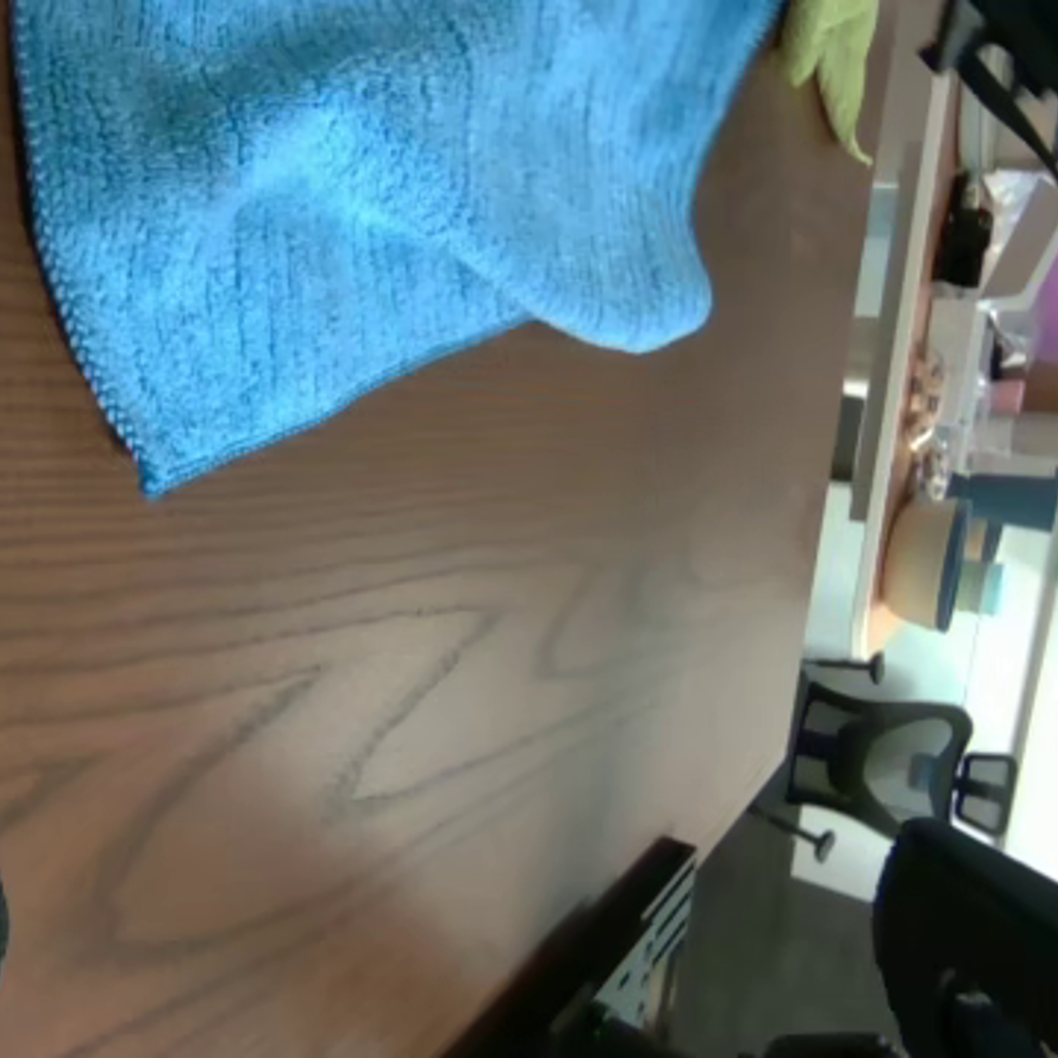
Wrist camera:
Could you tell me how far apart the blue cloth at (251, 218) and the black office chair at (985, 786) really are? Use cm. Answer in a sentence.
The straight-line distance between the blue cloth at (251, 218) and the black office chair at (985, 786) is 391.6 centimeters.
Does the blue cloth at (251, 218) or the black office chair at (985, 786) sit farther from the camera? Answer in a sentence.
Of the blue cloth at (251, 218) and the black office chair at (985, 786), the more remote from the camera is the black office chair.
